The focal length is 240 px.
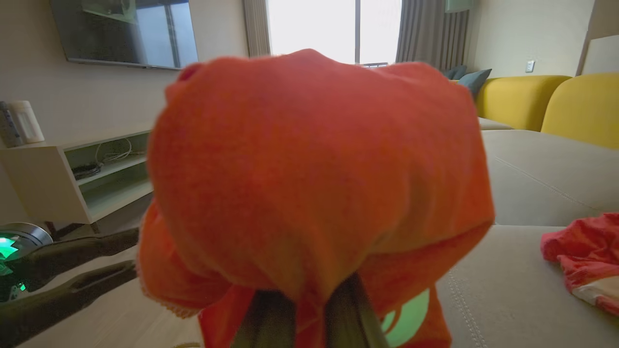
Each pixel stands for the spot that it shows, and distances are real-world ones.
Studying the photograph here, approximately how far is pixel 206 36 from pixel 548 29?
2.89 m

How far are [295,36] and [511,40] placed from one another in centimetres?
265.8

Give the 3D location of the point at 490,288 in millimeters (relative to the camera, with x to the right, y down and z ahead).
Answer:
(258, 163, 330)

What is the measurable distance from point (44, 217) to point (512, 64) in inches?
134.50

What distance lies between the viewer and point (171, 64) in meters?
1.82

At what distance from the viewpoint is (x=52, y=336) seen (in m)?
0.68

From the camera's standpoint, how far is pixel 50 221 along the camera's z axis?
1086 millimetres

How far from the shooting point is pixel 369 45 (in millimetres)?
3471

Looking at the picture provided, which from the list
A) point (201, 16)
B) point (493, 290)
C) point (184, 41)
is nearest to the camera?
point (493, 290)

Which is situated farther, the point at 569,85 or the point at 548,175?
the point at 569,85

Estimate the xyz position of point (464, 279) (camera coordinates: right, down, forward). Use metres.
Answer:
(0.240, 0.164, 0.362)

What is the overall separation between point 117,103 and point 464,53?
3.63 meters

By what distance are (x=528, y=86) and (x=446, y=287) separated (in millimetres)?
1666

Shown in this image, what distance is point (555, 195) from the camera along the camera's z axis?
629 millimetres

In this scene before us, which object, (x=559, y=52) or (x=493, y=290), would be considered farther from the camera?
(x=559, y=52)

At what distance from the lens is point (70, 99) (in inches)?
48.63

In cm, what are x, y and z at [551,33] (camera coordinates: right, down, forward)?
(173.2, -99.9, 160.2)

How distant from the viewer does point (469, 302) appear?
12.93 inches

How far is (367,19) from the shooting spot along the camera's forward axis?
132.17 inches

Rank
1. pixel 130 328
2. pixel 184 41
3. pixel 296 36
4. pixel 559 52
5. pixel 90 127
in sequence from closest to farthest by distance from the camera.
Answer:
pixel 130 328 → pixel 90 127 → pixel 559 52 → pixel 184 41 → pixel 296 36

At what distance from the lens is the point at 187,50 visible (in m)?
2.00

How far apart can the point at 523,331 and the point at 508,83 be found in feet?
6.32

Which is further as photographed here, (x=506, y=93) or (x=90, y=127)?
(x=506, y=93)
